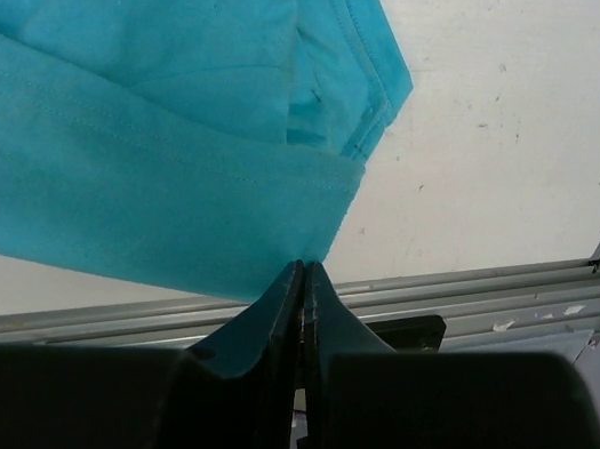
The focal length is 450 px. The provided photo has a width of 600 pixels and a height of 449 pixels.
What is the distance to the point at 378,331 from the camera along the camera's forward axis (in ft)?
1.253

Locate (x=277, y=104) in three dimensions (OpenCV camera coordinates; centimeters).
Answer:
(-1.1, -6.1, 22.9)

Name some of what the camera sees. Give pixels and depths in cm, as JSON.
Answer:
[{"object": "hem", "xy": [164, 194], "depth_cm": 23.7}]

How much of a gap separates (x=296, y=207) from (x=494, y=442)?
19.9 cm

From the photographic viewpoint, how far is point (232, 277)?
0.243m

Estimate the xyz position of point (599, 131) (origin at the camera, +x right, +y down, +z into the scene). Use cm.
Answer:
(20.6, -6.4, 29.5)

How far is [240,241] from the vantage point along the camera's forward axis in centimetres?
23.6

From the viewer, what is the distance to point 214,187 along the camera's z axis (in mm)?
234

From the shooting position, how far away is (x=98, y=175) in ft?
0.752

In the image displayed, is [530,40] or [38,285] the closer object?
[530,40]

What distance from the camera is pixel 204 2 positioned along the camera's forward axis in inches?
8.00

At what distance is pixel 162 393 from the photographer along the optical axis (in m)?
0.033

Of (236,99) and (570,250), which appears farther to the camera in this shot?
(570,250)

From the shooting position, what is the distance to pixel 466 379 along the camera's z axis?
0.033 m

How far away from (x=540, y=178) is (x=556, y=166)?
0.014 metres

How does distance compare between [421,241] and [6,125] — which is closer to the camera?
[6,125]

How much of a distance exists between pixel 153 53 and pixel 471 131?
191 mm

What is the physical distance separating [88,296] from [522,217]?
1.050ft
